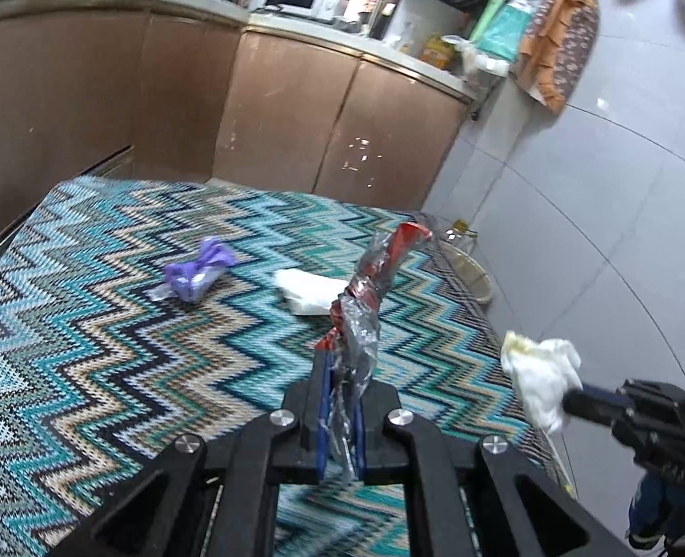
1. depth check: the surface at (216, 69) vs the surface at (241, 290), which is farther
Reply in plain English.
Ranking the surface at (216, 69) and the surface at (241, 290) by depth, the farther comes out as the surface at (216, 69).
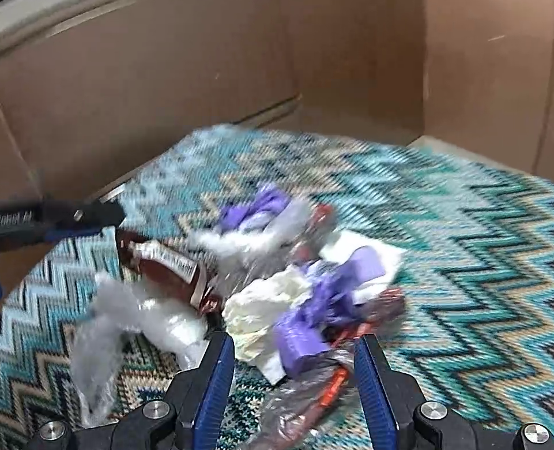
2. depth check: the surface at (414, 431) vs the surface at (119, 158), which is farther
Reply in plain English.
Ranking the surface at (414, 431) and the surface at (119, 158) by depth, the farther comes out as the surface at (119, 158).
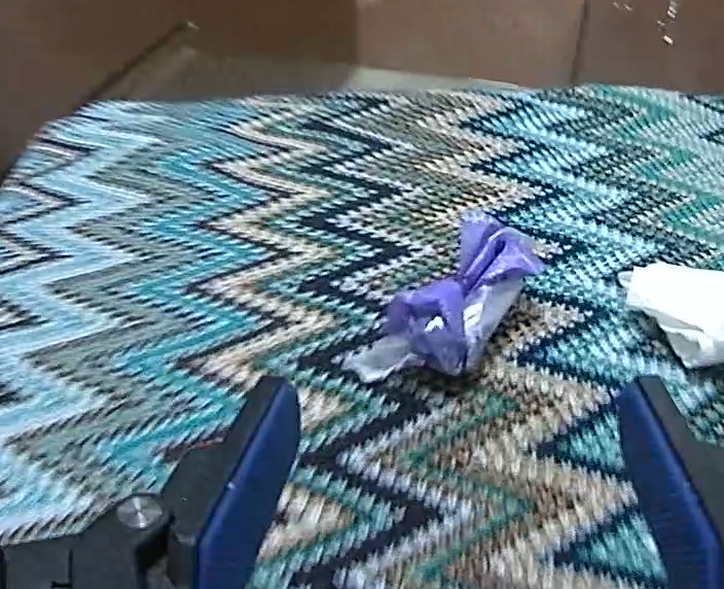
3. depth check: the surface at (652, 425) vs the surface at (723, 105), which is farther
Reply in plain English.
Ranking the surface at (652, 425) and the surface at (723, 105) by depth, the farther comes out as the surface at (723, 105).
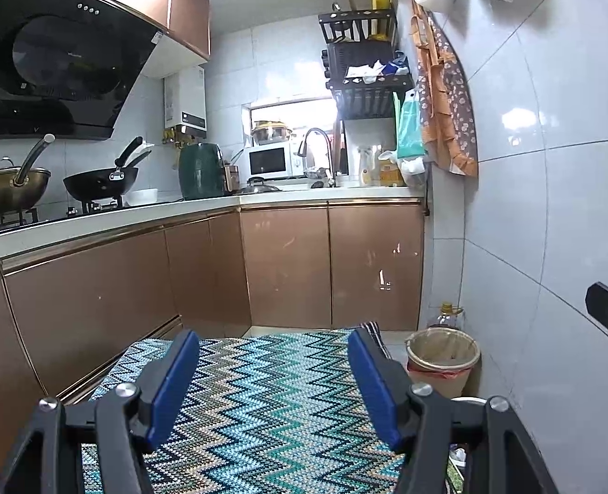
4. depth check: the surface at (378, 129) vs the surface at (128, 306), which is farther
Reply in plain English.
Ranking the surface at (378, 129) and the surface at (128, 306) by depth, the farther comes out as the surface at (378, 129).
